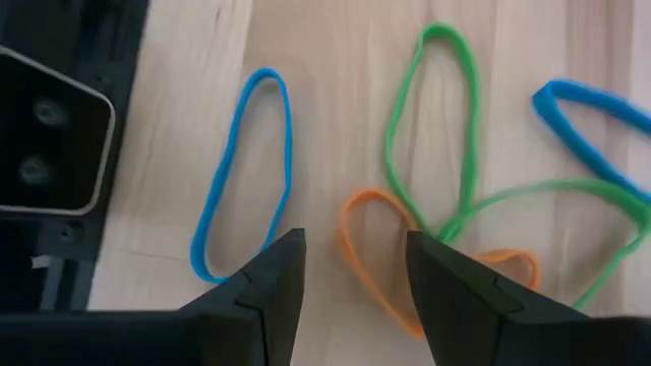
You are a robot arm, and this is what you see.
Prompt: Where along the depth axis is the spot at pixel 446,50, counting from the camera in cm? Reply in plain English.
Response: It's about 11.9 cm away.

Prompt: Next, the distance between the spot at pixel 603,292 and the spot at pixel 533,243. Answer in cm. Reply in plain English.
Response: Looks like 2.6 cm.

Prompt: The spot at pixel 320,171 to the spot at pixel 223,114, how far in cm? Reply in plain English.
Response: Somewhere around 4.4 cm.

